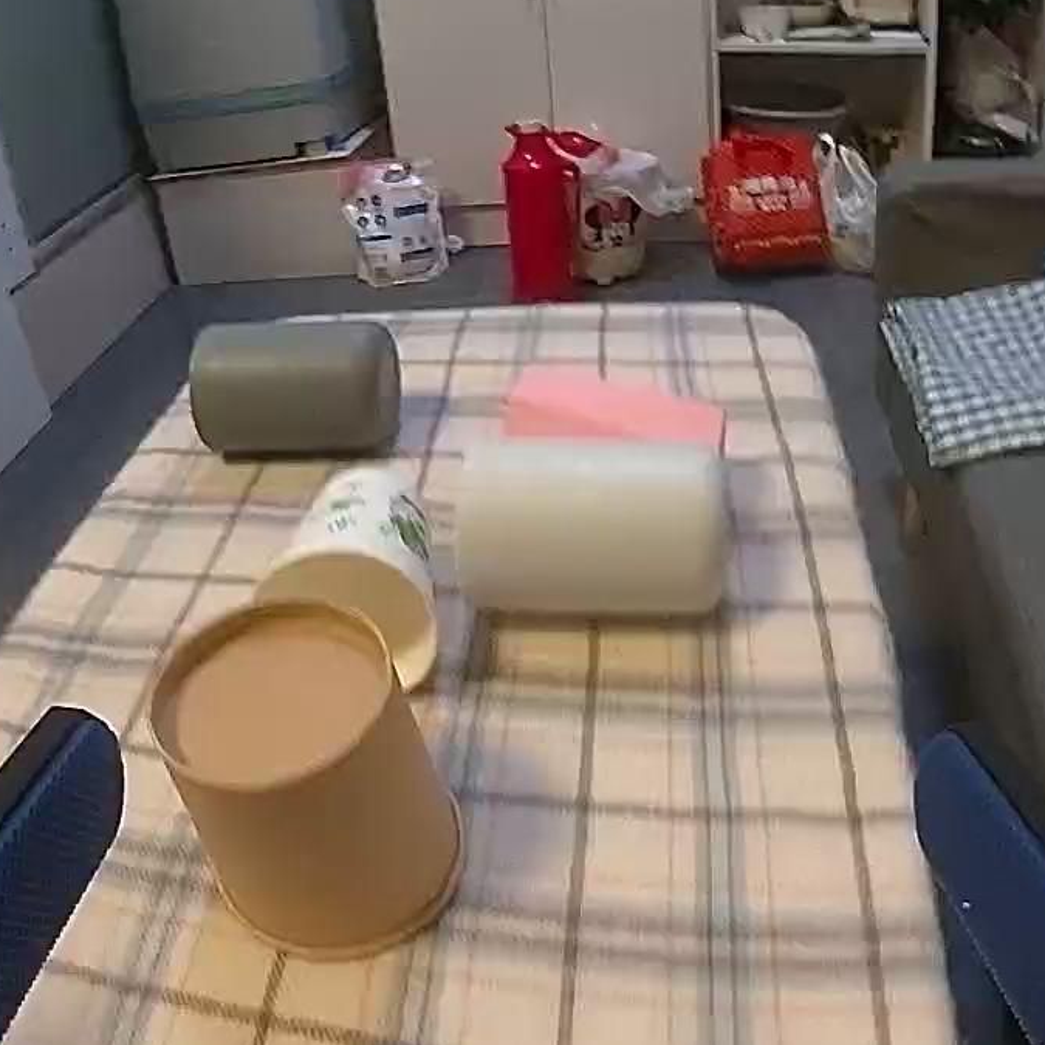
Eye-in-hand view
Imagine someone sliding the white cup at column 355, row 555 over to the wide cylinder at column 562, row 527. Right or left, in the image?
right
Is the wide cylinder narrow enough for gripper fingers that max out at 3.5 centimeters? Write 1 for yes and 0 for no.
0
